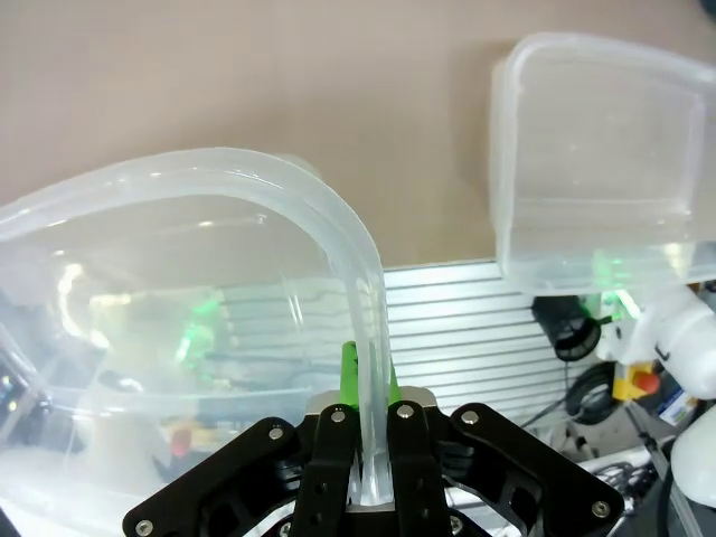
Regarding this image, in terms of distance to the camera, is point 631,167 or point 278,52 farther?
point 631,167

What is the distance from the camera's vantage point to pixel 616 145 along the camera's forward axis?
0.345 metres

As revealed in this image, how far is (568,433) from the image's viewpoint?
29.85 inches

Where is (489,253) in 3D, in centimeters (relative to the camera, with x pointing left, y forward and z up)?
(-13.7, 40.8, 2.5)

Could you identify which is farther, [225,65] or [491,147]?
[491,147]

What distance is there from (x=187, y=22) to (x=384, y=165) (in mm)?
228

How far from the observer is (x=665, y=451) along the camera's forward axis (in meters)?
0.618

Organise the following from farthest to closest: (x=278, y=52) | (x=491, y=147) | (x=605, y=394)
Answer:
(x=605, y=394) → (x=491, y=147) → (x=278, y=52)

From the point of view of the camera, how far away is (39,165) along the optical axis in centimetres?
34.4

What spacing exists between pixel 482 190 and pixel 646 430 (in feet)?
2.398

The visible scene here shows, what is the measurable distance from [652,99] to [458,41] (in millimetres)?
224

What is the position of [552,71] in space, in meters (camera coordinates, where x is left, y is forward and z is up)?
(-0.180, 0.313, 0.192)

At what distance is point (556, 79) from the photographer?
0.317 metres

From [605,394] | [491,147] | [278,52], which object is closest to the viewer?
[278,52]

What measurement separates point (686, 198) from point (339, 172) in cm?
41.4

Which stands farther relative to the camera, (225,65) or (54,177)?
(54,177)

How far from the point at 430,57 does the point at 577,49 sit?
0.147 meters

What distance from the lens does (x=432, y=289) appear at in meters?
0.596

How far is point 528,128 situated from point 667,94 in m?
0.183

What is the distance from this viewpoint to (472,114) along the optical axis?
0.338 m

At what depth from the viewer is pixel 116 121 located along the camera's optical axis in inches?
13.00

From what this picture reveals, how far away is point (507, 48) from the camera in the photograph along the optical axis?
0.305 metres

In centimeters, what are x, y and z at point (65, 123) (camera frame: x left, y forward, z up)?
(30.7, 32.5, 16.2)
